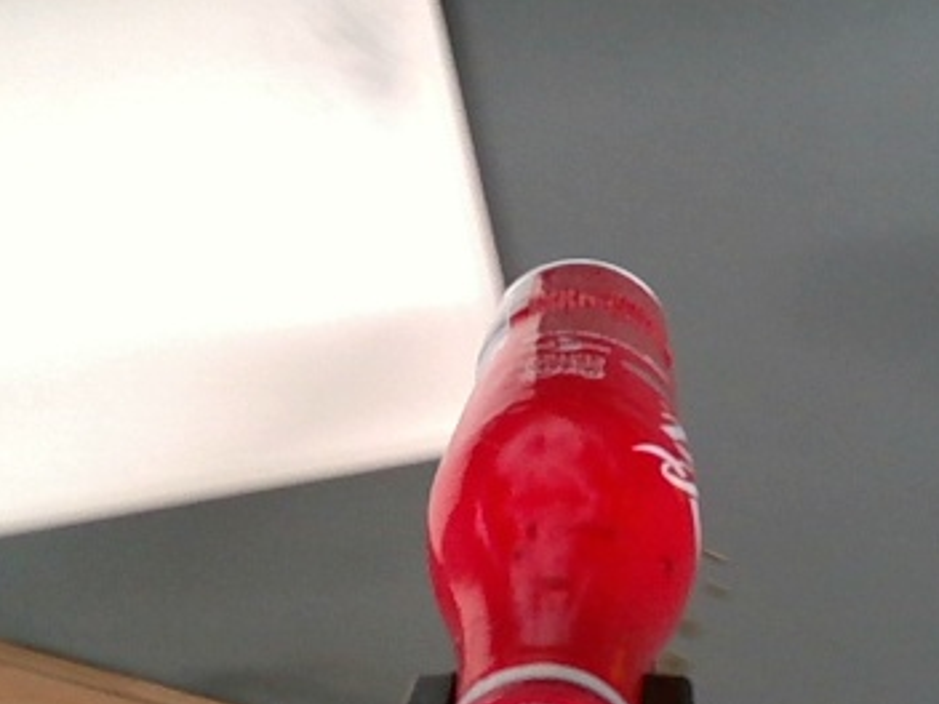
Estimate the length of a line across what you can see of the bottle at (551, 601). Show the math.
Physical span ≈ 4.0 cm
Opposite edges: (437, 604), (685, 598)
Span in the image = √((685 − 437)² + (604 − 598)²) = 248 px
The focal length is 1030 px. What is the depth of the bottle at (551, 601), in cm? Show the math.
Distance = focal length × physical span ÷ span in the image = 1030 × 4.0 ÷ 248 = 16.6 cm
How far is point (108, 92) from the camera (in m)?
0.47
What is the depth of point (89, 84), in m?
0.47
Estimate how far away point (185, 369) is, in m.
0.52
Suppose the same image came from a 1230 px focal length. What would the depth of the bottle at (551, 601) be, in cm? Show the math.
Distance = focal length × physical span ÷ span in the image = 1230 × 4.0 ÷ 248 = 19.8 cm
